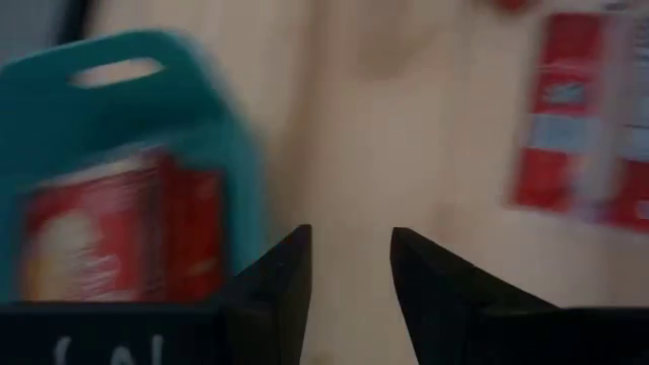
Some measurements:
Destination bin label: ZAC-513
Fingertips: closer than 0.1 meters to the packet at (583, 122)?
no
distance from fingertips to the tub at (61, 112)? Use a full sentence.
The distance from the fingertips to the tub at (61, 112) is 0.266 meters.
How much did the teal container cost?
I can't tell its price from the photo.
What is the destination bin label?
It's ZAC-513.
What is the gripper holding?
The gripper isn't holding anything.
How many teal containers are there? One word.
One
